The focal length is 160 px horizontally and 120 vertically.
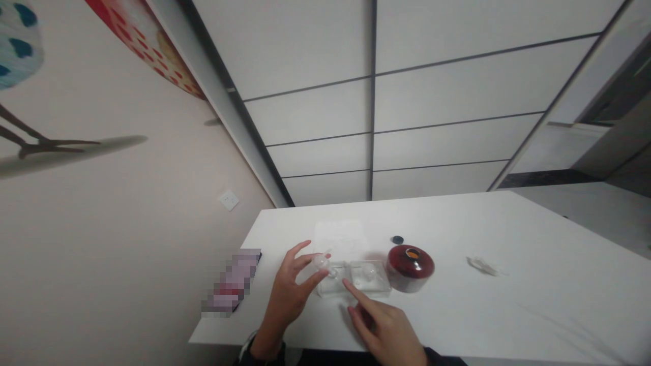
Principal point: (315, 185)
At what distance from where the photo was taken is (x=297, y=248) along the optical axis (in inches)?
11.50

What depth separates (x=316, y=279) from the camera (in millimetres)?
264

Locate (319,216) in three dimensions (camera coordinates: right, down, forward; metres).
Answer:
(0.015, 0.143, 0.569)

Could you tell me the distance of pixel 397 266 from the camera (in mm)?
289

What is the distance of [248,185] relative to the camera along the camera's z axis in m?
0.819

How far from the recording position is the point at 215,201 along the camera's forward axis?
0.634 metres

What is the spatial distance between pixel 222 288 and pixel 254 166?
2.120 ft

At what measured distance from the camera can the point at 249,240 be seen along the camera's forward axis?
0.527 meters

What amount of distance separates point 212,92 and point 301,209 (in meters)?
0.688

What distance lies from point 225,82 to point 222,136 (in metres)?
0.311

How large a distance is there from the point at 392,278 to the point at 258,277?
30.5 centimetres

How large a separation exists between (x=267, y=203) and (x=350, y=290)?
0.764 metres

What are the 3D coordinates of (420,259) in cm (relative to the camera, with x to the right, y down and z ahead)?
(18.5, 17.4, 28.4)

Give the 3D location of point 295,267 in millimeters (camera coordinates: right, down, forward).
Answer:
(-35, 195, 290)

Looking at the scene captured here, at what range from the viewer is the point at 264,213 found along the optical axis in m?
0.635

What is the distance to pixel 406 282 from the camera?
0.296 metres

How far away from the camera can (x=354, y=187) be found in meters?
0.926
